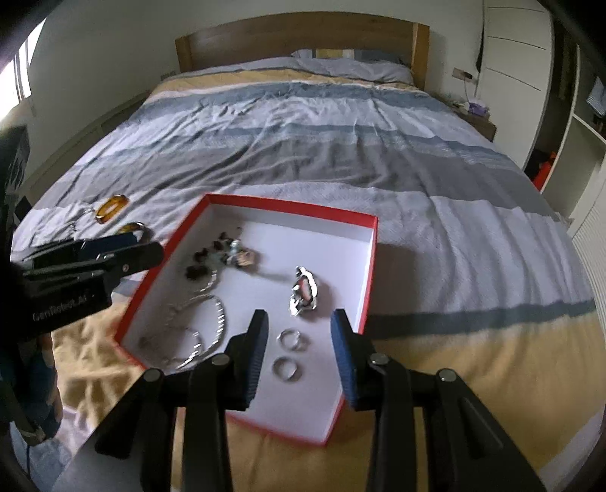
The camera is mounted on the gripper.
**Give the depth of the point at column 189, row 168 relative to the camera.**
37.9cm from the camera.

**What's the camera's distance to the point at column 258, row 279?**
I'd estimate 22.7cm.

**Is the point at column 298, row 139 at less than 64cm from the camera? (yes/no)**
yes

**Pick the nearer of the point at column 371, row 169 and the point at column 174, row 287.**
Should be the point at column 174, row 287.

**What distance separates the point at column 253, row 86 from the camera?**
86.9cm, roughly.

